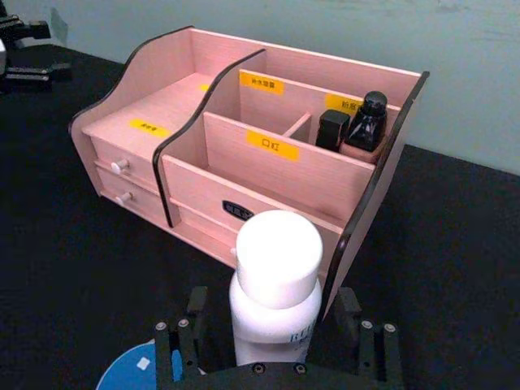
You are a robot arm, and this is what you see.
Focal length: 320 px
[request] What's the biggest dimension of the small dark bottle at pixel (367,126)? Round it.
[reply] Approximately 4 cm.
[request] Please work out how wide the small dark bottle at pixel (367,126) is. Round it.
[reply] Approximately 2 cm.
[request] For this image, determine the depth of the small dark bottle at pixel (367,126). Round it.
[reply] Approximately 24 cm.
